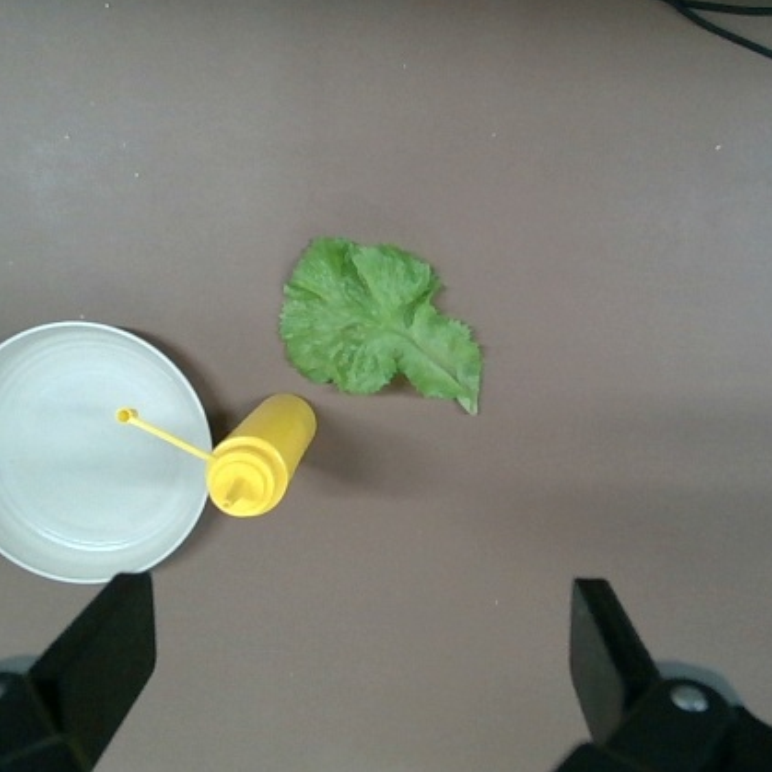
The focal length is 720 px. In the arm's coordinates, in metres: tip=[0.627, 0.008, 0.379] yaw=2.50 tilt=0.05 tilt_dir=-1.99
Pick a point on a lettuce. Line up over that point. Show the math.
Lettuce: pixel (374, 325)
Spot straight below the gripper: (402, 380)
Error right in the picture ~ -0.020 m
Error up in the picture ~ 0.043 m
Picture right, in the arm's axes = (cos(yaw), sin(yaw)) = (cos(2.50), sin(2.50)) = (-0.801, 0.598)
Picture up, in the arm's axes = (-sin(yaw), cos(yaw)) = (-0.598, -0.801)
Move = error right * picture right + error up * picture up = -0.020 * (-0.801, 0.598) + 0.043 * (-0.598, -0.801) = (-0.010, -0.046) m
New position = tip + move = (0.627, 0.008) + (-0.010, -0.046) = (0.617, -0.038) m
Length of the move = sqrt((-0.010)**2 + (-0.046)**2) = 0.047 m
Lined up before moving (within 0.02 m)? 0.047 >= 0.02, so no
